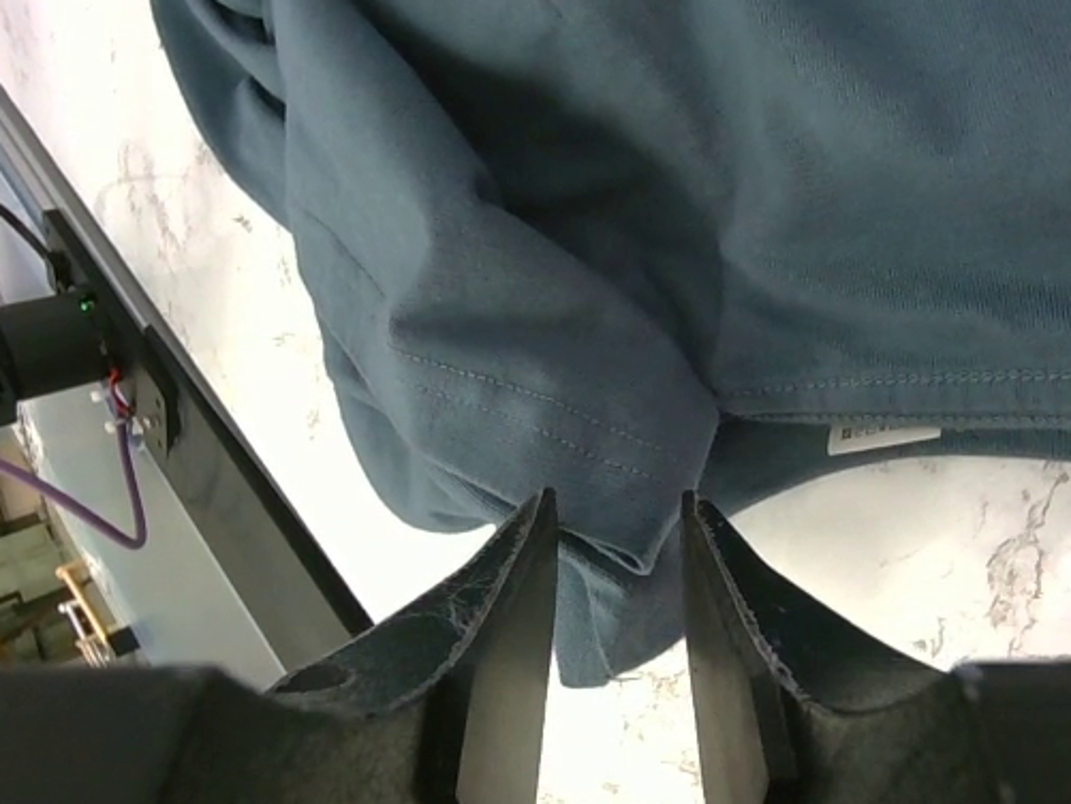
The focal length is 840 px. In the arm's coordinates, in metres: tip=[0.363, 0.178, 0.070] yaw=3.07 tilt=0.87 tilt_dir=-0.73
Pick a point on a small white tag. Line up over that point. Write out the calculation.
Small white tag: at (883, 437)
Going straight down, the gripper lands at: (703, 475)
Error right in the image ≈ 0.024 m
Error up in the image ≈ 0.007 m
Image right, in the arm's axes = (cos(yaw), sin(yaw)) = (cos(3.07), sin(3.07)) = (-0.997, 0.072)
Image up, in the arm's axes = (-sin(yaw), cos(yaw)) = (-0.072, -0.997)
Move = error right × image right + error up × image up = 0.024 × (-0.997, 0.072) + 0.007 × (-0.072, -0.997) = (-0.024, -0.005) m
Goal = tip + move = (0.363, 0.178) + (-0.024, -0.005) = (0.339, 0.173) m
Length of the move = √((-0.024)² + (-0.005)²) = 0.025 m
Already lined up (within 0.02 m)? 0.025 ≥ 0.02, so no
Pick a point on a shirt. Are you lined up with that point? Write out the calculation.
Shirt: at (802, 148)
Going straight down, the gripper lands at: (703, 475)
Error right in the image ≈ 0.009 m
Error up in the image ≈ 0.062 m
Image right, in the arm's axes = (cos(yaw), sin(yaw)) = (cos(3.07), sin(3.07)) = (-0.997, 0.072)
Image up, in the arm's axes = (-sin(yaw), cos(yaw)) = (-0.072, -0.997)
Move = error right × image right + error up × image up = 0.009 × (-0.997, 0.072) + 0.062 × (-0.072, -0.997) = (-0.013, -0.061) m
Goal = tip + move = (0.363, 0.178) + (-0.013, -0.061) = (0.350, 0.117) m
Length of the move = √((-0.013)² + (-0.061)²) = 0.062 m
Lined up (within 0.02 m)? 0.062 ≥ 0.02, so no
